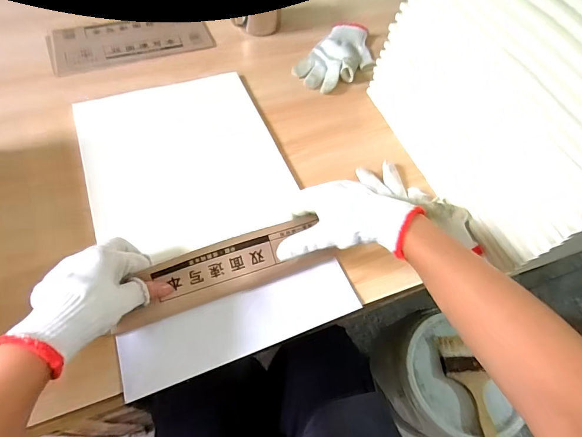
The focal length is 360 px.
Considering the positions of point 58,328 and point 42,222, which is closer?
point 58,328

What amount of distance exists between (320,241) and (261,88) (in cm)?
35.2

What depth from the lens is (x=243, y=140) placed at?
0.54 metres

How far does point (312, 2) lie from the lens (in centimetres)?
77.4

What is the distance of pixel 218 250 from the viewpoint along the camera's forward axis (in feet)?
1.31

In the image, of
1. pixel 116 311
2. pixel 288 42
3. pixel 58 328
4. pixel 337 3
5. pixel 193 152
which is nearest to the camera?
pixel 58 328

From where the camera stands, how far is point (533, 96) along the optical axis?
375 millimetres

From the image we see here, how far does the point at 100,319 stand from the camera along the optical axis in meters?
0.32

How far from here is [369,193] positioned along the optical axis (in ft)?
1.22

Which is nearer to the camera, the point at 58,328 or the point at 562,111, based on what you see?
the point at 58,328

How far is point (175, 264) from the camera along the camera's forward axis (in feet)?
1.27

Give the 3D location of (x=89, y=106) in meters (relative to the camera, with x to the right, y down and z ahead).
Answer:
(-0.306, -0.169, 0.546)

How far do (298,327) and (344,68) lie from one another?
44.4cm

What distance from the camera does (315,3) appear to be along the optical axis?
2.531 feet

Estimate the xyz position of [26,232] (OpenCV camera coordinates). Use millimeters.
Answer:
(-322, 18, 438)

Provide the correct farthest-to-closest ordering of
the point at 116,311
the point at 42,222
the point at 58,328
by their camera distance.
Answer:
1. the point at 42,222
2. the point at 116,311
3. the point at 58,328

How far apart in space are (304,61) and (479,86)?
32.2 centimetres

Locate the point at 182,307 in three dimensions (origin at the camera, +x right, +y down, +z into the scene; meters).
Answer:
(-0.121, 0.099, 0.402)

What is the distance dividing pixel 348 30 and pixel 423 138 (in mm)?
291

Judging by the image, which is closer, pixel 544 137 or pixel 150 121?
pixel 544 137

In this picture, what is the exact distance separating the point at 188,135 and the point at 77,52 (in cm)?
27.5

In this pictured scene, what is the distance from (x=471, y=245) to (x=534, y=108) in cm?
17.1

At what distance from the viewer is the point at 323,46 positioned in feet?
2.20
